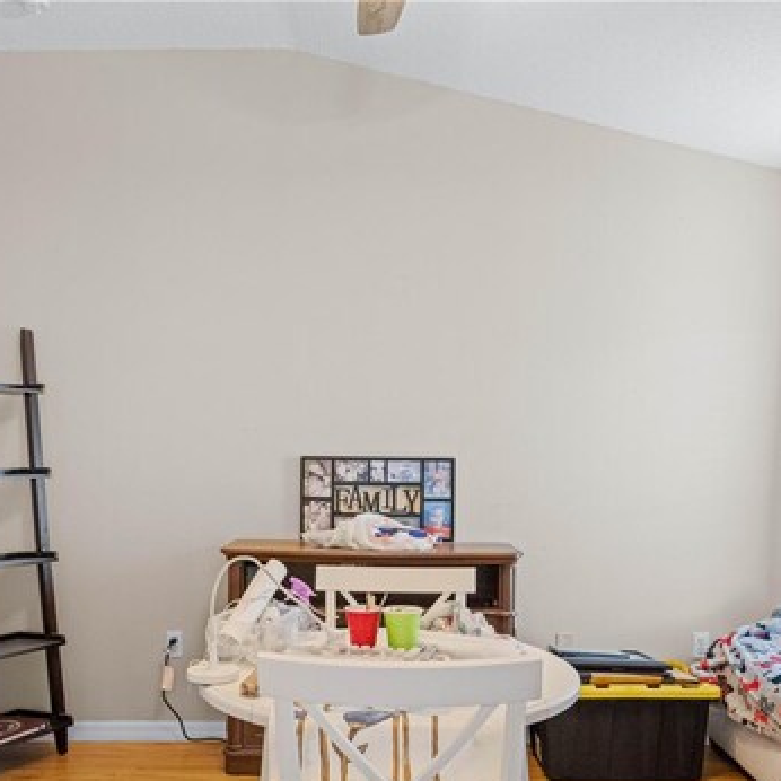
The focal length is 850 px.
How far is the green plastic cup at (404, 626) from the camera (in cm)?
187.5
